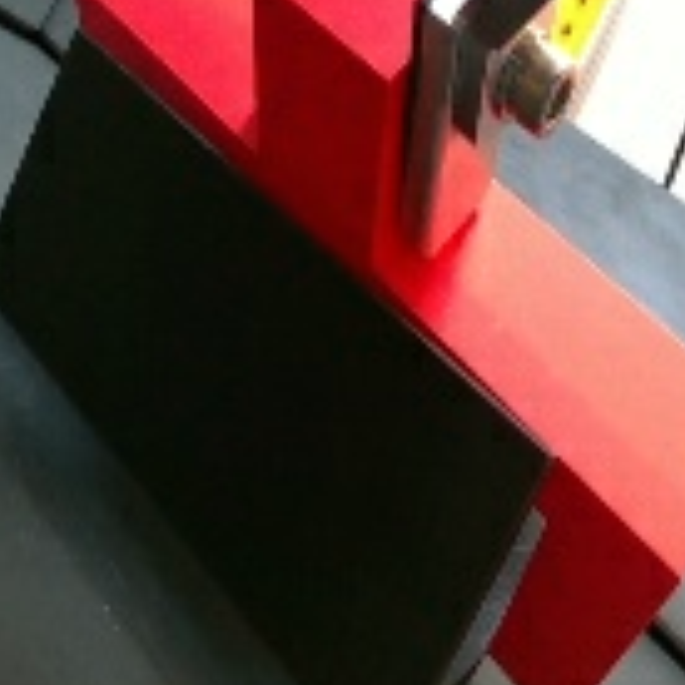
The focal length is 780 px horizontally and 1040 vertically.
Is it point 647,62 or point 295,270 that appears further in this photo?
point 647,62

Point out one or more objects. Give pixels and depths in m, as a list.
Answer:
- fixture (220, 419): 0.145 m

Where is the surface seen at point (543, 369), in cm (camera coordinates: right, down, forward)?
(3.5, 0.3, 13.6)

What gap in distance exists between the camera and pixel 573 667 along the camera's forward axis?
0.488 feet

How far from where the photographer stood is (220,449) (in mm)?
145

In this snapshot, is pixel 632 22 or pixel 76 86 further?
pixel 632 22

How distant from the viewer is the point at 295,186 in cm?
14.3

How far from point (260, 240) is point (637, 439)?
0.232 feet

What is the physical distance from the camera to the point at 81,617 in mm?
112

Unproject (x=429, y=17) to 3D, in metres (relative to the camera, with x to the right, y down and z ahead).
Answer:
(0.012, -0.035, 0.109)

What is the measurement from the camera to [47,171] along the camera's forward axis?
165mm

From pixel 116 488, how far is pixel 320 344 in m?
0.044

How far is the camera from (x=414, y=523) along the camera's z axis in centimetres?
13.0

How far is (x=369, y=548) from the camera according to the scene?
0.132 m

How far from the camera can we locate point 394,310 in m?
0.136

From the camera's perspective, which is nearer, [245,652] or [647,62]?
[245,652]

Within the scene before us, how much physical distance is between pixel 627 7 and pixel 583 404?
0.489 m

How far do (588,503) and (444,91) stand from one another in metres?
0.055
